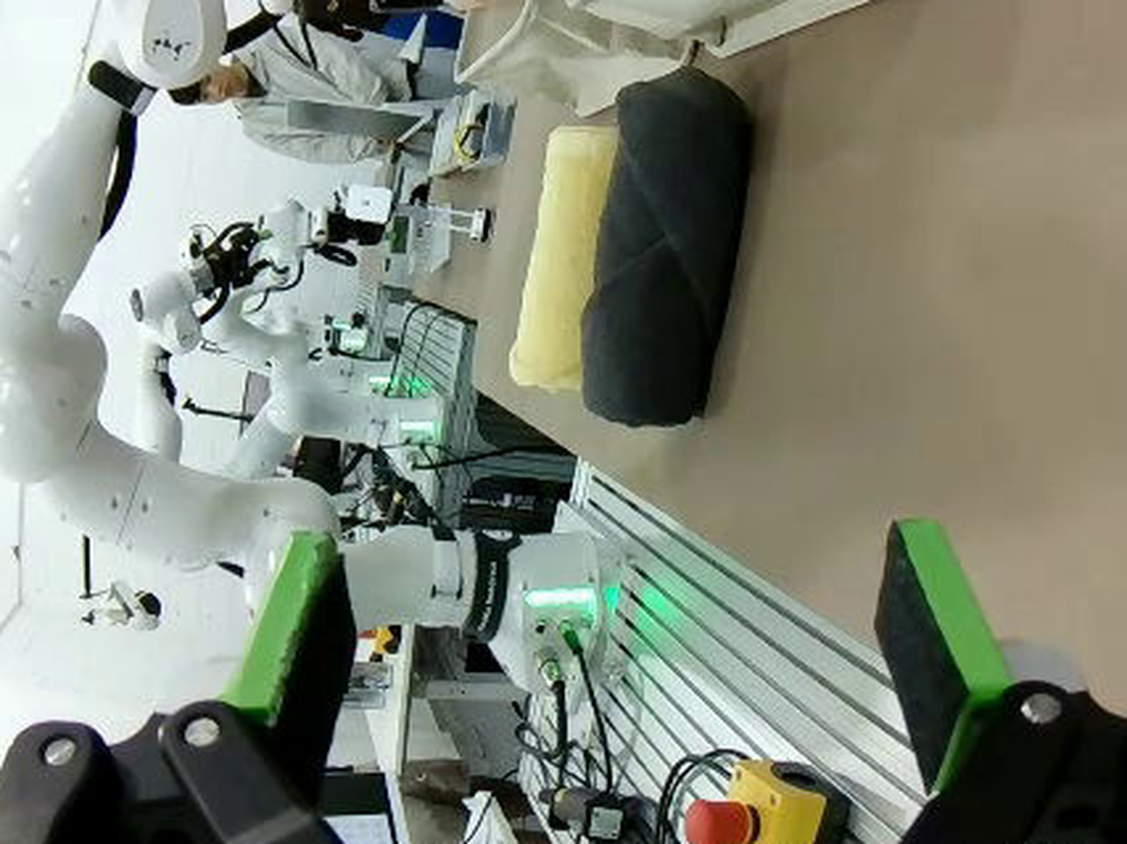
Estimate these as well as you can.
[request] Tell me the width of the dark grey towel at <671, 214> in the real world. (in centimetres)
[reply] About 8.4 cm
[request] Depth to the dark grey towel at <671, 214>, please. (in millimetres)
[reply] About 562 mm
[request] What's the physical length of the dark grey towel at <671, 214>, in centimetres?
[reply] About 21.7 cm
